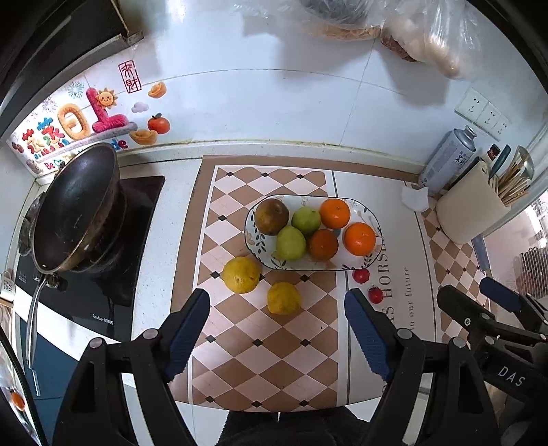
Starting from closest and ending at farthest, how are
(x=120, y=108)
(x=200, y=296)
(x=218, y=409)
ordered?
1. (x=200, y=296)
2. (x=218, y=409)
3. (x=120, y=108)

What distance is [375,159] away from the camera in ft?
1.634

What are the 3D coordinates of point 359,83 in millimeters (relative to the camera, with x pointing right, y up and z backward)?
(167, 298, -315)

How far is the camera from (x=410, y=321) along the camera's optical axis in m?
0.349

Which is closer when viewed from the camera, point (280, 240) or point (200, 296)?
point (200, 296)

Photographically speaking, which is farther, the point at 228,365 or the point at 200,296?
the point at 228,365

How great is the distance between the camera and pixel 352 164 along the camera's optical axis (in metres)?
0.518

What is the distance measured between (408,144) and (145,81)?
649mm

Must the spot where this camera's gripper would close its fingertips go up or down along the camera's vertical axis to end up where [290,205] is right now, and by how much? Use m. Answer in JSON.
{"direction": "up", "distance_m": 0.092}

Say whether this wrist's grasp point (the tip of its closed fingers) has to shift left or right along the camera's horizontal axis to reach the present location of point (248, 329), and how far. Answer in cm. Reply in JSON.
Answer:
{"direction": "left", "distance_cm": 4.7}

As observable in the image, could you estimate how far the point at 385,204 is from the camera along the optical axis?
469 mm

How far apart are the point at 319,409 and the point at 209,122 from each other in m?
0.635

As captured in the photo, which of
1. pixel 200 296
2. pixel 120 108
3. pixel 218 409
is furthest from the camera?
pixel 120 108

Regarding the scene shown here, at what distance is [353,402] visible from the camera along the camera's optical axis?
11.00 inches

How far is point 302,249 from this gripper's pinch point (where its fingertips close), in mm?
229

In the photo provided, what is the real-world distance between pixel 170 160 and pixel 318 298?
1.660 ft

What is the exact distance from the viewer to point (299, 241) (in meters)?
0.353

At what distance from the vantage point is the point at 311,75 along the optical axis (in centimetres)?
31.2

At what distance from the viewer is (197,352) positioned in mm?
314

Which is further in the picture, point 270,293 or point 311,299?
point 311,299

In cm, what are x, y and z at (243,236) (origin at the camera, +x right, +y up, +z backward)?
(-6.5, -0.7, -41.5)

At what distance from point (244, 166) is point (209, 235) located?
197 millimetres

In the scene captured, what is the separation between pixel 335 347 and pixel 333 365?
0.036 metres

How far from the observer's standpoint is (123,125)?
376 mm

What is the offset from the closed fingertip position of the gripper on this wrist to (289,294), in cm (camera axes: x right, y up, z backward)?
(2.1, -6.0, -18.7)

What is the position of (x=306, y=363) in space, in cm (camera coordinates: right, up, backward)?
(5.4, -22.9, -31.7)

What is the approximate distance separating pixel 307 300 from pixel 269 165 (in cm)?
32.6
